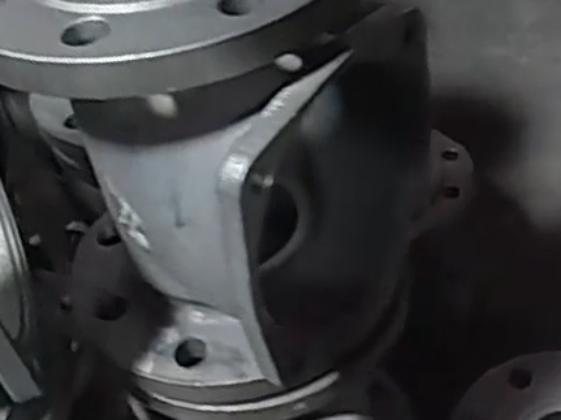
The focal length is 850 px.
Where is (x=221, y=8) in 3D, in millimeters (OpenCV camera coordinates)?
(-23, -80, 334)

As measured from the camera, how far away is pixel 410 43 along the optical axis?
1.288 ft

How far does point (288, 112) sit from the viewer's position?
337mm

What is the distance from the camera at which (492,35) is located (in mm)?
1400

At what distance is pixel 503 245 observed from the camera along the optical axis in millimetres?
1024

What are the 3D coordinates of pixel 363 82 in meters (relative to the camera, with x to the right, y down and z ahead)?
(0.040, -0.061, 0.405)

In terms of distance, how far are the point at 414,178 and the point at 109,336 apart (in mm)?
189

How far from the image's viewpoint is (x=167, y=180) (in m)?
0.375

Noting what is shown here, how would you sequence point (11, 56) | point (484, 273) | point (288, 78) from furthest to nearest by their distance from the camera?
1. point (484, 273)
2. point (288, 78)
3. point (11, 56)

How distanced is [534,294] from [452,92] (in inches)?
16.02

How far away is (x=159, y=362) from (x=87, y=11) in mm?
202

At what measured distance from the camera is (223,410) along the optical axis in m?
0.469

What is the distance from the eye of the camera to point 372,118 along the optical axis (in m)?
0.426

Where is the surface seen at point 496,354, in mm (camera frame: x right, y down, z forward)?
(256, 171, 1005)

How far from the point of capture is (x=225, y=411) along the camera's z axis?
46.9 centimetres

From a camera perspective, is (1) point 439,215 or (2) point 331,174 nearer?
(2) point 331,174

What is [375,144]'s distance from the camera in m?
0.439

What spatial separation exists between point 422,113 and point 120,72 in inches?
6.75

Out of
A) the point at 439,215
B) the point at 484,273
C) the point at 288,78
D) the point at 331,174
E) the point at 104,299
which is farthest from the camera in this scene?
the point at 484,273

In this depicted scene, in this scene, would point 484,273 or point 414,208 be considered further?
point 484,273

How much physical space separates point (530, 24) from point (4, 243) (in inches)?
45.32
